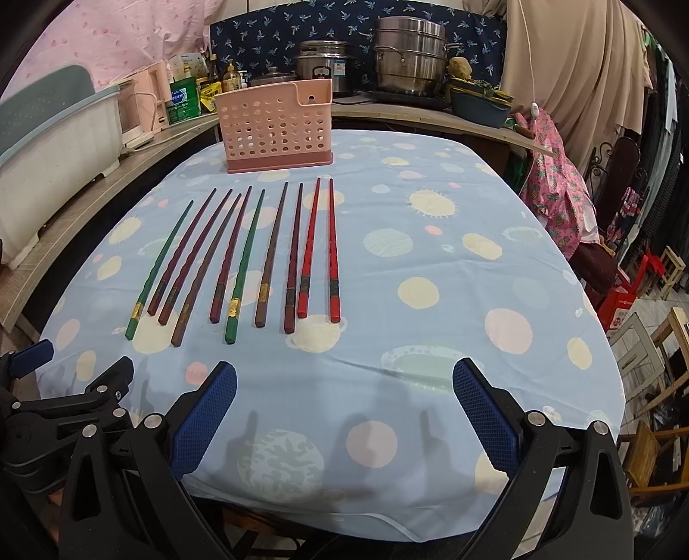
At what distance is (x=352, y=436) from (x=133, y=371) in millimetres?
155

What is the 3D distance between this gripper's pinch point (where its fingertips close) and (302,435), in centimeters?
5.8

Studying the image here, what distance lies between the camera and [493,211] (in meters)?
0.317

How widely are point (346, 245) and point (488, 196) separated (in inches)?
9.86

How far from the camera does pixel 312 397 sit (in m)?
0.158

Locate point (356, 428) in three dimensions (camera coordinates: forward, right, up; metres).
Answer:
(0.145, 0.006, -0.083)

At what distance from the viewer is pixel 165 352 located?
6.90 inches

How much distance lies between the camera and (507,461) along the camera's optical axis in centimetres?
5.9

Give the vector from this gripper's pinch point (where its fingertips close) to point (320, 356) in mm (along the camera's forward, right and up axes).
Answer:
(50, -19, -9)

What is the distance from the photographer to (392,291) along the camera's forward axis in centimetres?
21.9

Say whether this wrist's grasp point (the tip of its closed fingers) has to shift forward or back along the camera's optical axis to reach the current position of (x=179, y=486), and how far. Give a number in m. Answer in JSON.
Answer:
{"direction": "back", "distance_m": 0.088}

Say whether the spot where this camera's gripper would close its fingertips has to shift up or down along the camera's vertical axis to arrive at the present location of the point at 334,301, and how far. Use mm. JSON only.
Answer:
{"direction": "up", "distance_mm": 27}

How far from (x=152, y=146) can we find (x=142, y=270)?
431 mm

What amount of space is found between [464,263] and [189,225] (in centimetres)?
32.8

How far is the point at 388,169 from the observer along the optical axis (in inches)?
15.36

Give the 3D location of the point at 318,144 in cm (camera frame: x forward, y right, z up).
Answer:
(38.7, -4.5, 23.5)

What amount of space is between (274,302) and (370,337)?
3.26 inches

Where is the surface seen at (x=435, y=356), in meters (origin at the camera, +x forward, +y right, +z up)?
(0.178, 0.063, -0.047)

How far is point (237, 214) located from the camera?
30.6 cm

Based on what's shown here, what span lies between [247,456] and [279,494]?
0.030 m

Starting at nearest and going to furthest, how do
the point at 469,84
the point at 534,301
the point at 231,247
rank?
the point at 534,301
the point at 231,247
the point at 469,84

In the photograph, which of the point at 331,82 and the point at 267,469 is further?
the point at 331,82

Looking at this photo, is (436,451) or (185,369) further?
(185,369)

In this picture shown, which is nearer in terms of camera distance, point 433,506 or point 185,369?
point 433,506

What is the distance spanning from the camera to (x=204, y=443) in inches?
2.92

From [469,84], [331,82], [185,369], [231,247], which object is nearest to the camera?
[185,369]

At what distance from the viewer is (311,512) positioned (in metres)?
0.109
